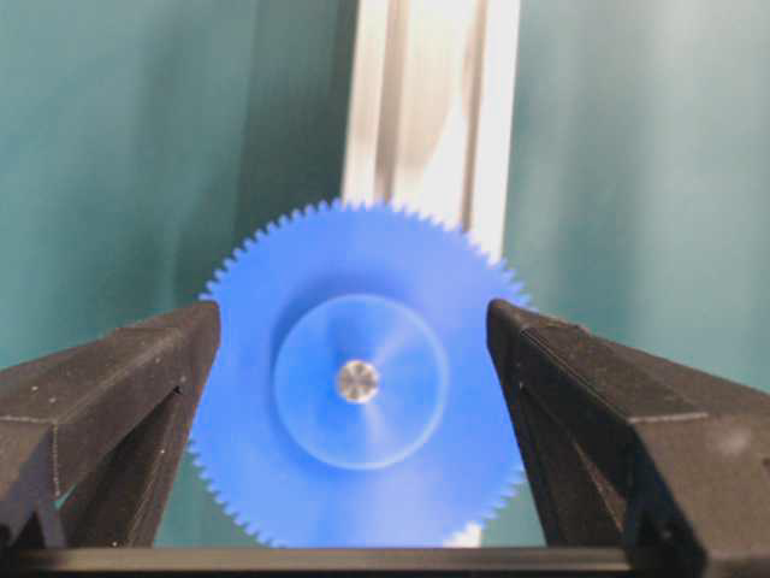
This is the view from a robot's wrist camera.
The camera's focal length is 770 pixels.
width (the shaft) (cm): 1.1
depth at the shaft (cm): 20.1
the gear depth (cm): 22.3
direct distance the gear at x=397, y=483–the shaft at x=357, y=381 (cm): 4.1
